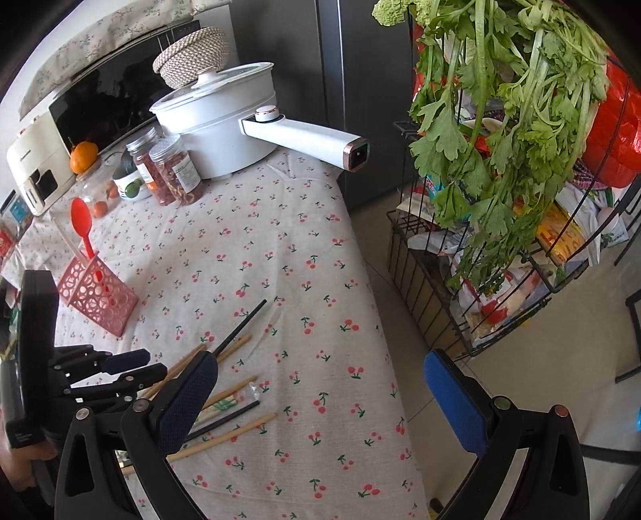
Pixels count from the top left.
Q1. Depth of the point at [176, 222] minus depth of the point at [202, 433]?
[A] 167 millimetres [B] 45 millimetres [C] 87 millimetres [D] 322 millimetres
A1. [A] 167 millimetres

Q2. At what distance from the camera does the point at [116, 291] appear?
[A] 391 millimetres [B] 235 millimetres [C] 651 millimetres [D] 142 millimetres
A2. [B] 235 millimetres

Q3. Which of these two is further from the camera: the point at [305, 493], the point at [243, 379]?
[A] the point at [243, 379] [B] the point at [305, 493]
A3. [A] the point at [243, 379]

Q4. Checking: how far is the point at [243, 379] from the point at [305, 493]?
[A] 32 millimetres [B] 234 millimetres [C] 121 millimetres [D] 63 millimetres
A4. [C] 121 millimetres

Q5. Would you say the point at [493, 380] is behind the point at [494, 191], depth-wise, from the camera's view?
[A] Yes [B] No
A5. [A] Yes

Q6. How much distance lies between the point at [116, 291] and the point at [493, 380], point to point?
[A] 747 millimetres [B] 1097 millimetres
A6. [A] 747 millimetres

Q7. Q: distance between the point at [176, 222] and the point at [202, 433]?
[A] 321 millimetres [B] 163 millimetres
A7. [A] 321 millimetres

